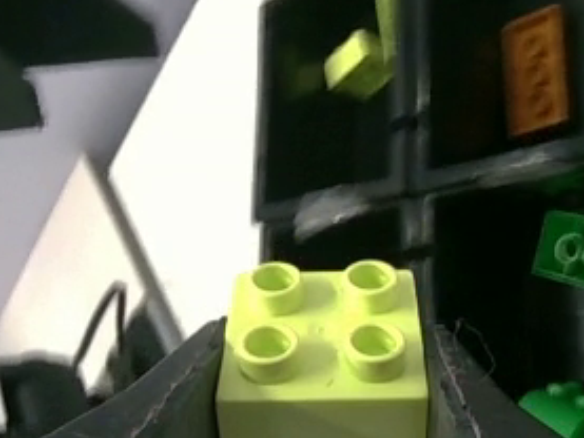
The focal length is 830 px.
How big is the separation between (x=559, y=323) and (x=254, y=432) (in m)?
0.319

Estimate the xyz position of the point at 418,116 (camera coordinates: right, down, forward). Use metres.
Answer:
(0.062, -0.049, 0.399)

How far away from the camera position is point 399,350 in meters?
0.127

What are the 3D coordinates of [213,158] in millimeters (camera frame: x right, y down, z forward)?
(-61, -48, 674)

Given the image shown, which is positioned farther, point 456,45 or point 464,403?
point 456,45

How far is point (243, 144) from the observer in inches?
25.47

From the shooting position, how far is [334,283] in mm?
148

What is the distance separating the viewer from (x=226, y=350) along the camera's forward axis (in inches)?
5.32

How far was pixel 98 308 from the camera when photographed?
0.752 m

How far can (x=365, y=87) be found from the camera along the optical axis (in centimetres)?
52.2

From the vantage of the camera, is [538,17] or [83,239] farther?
[83,239]

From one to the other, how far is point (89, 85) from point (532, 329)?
0.513 meters

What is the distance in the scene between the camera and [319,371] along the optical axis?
5.11 inches

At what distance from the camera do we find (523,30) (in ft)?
1.435

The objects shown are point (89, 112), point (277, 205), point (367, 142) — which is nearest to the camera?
point (277, 205)

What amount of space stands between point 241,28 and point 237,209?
14.7 cm

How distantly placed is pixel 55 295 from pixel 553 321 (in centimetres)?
56.9

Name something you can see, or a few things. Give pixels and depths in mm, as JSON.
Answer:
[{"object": "brown brick", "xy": [534, 68], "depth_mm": 430}, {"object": "lime brick", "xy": [321, 392], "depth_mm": 125}]
